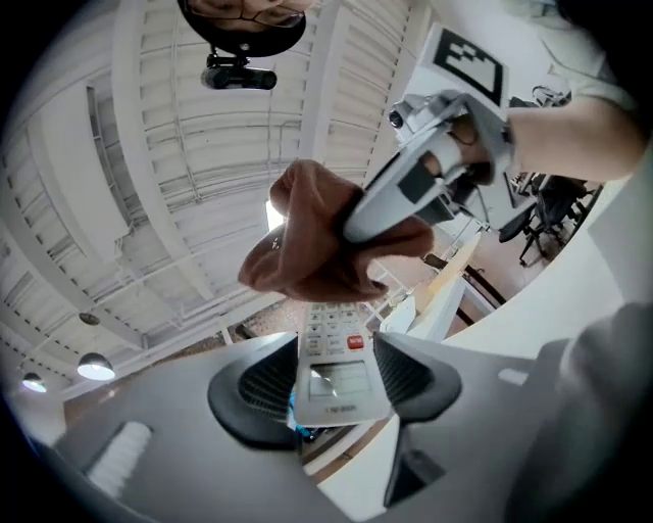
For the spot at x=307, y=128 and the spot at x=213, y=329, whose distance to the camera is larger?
the spot at x=213, y=329

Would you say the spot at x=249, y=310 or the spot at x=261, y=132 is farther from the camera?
the spot at x=249, y=310

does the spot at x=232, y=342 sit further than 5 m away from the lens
no

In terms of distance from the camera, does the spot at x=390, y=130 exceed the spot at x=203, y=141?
yes

